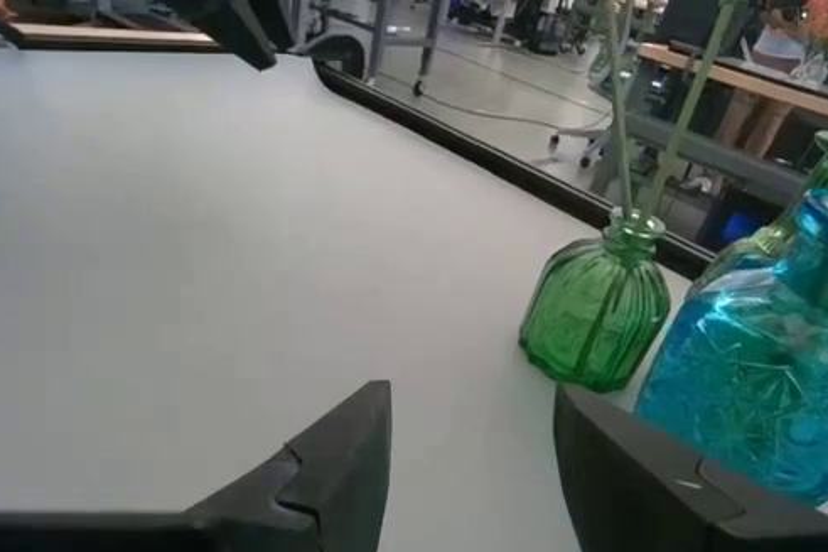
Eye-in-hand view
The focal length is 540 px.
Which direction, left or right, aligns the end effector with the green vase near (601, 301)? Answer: right
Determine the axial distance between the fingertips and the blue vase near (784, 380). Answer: roughly 4.5 centimeters
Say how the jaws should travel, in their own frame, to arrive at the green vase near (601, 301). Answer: right by 7.0 centimeters, then down by 3.0 centimeters, then forward by 13.9 centimeters
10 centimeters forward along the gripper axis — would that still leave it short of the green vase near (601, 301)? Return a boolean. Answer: true
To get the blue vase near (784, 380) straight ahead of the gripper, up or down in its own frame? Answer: down
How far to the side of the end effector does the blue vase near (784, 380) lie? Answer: right by 9.5 centimeters
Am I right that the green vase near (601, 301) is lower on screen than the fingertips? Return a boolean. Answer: false
